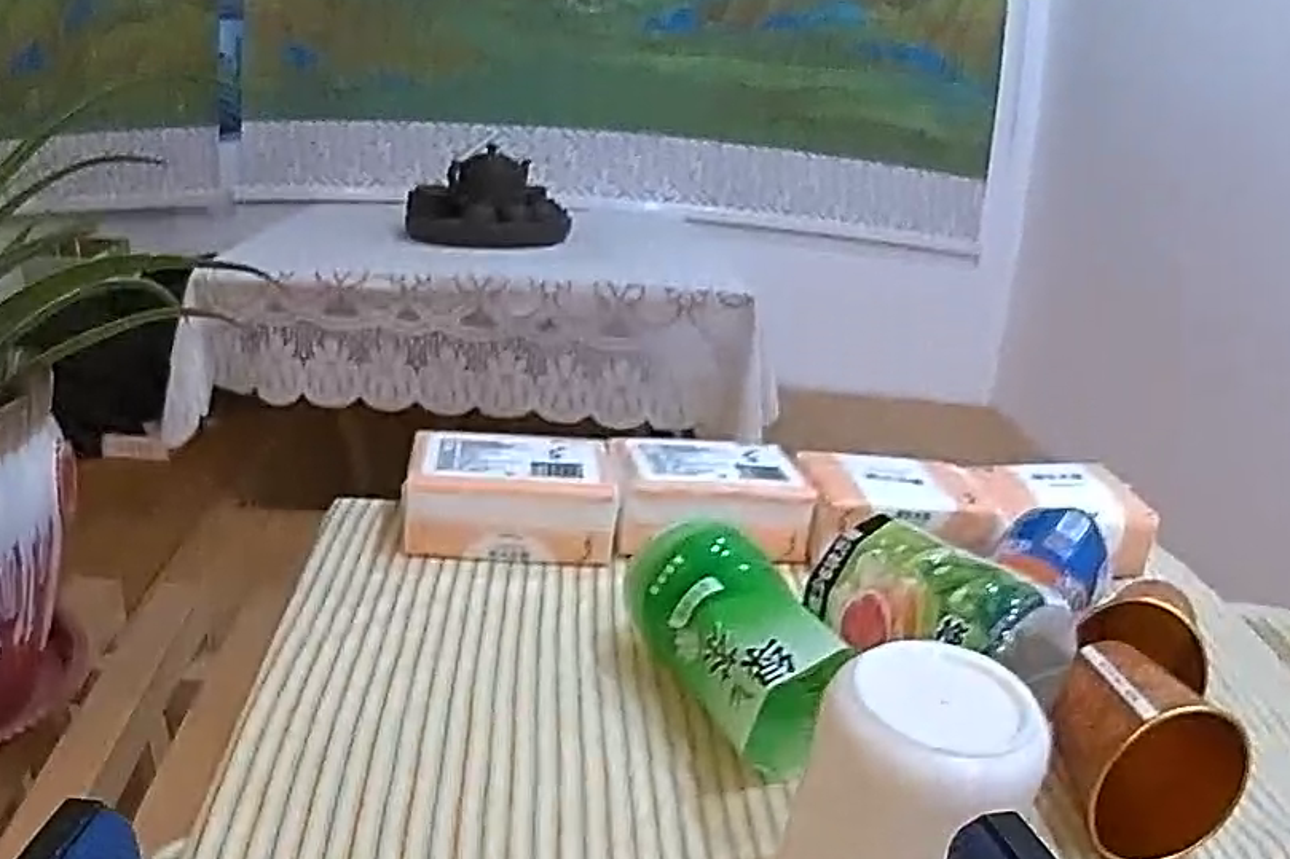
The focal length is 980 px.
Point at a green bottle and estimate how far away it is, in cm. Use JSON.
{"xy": [723, 636], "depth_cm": 38.3}
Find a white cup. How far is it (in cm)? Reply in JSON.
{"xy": [896, 816], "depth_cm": 24.7}
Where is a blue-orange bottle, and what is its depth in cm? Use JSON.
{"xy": [1059, 552], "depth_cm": 44.7}
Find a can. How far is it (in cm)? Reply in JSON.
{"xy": [938, 588], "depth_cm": 37.0}
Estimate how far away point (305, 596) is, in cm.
49.0
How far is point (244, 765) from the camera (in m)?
0.365
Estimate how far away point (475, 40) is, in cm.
166.8
